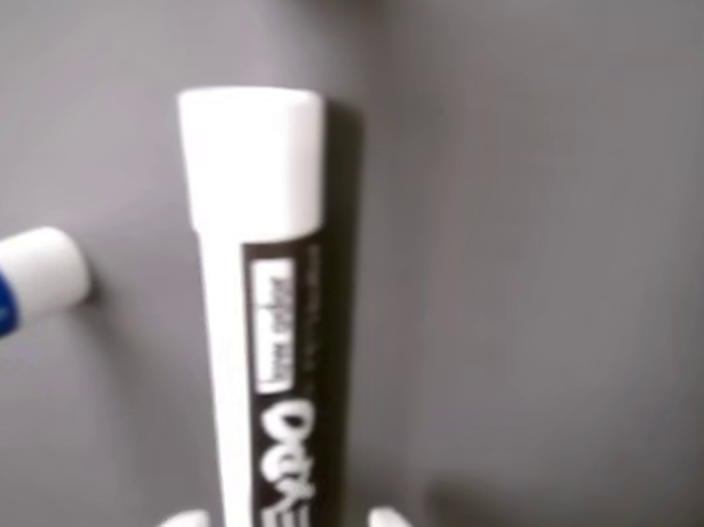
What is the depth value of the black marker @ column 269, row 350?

2.9 in from the camera.

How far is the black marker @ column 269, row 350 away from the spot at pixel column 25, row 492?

About 5.9 in apart.

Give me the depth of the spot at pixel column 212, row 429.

About 4.4 in from the camera.

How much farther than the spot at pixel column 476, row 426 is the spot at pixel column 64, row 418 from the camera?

Close to 2.3 in.

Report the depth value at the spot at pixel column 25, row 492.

The depth is 6.7 in.

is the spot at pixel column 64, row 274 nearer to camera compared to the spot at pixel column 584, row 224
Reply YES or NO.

NO

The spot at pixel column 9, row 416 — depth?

It's about 6.1 in away.

